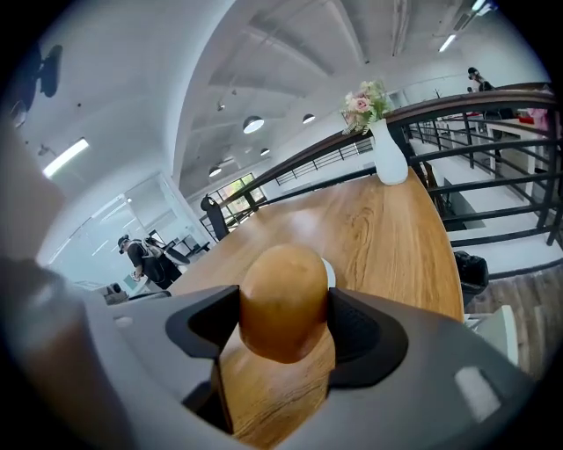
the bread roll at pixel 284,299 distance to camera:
7.4 centimeters
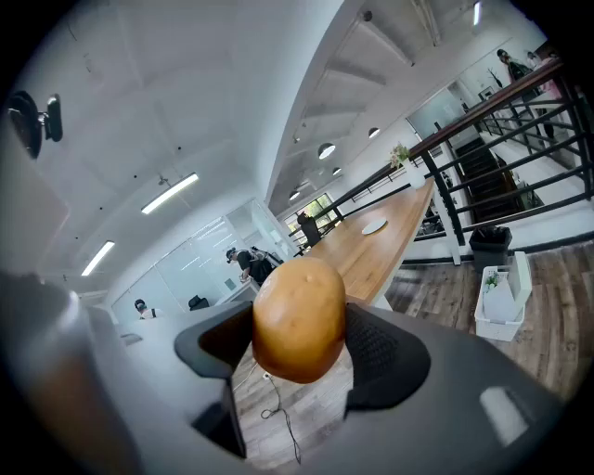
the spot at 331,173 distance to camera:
664.0 centimeters
